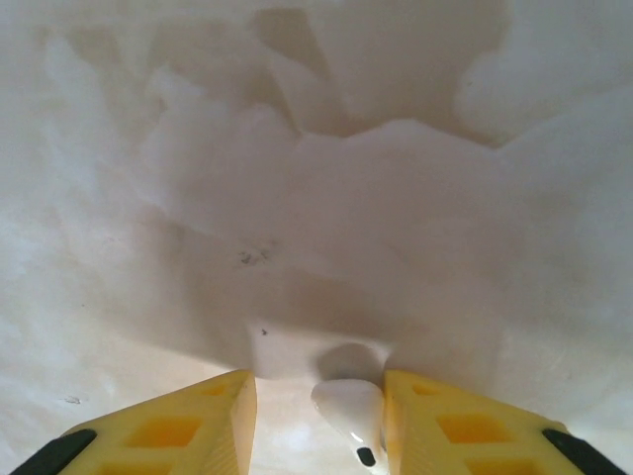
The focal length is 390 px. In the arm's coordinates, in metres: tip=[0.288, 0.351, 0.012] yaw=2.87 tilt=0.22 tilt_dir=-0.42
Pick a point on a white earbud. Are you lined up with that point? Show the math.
White earbud: pixel (351, 408)
Going straight down, the gripper lands at: (319, 388)
Gap right in the image ≈ 0.008 m
Gap up in the image ≈ -0.003 m
Image right, in the arm's axes = (cos(yaw), sin(yaw)) = (cos(2.87), sin(2.87)) = (-0.963, 0.268)
Image up, in the arm's axes = (-sin(yaw), cos(yaw)) = (-0.268, -0.963)
Move = gap right × image right + gap up × image up = 0.008 × (-0.963, 0.268) + (-0.003) × (-0.268, -0.963) = (-0.007, 0.005) m
Goal = tip + move = (0.288, 0.351) + (-0.007, 0.005) = (0.281, 0.356) m
Distance to move = √((-0.007)² + 0.005²) = 0.009 m
Lined up (within 0.02 m)? 0.009 < 0.02, so yes
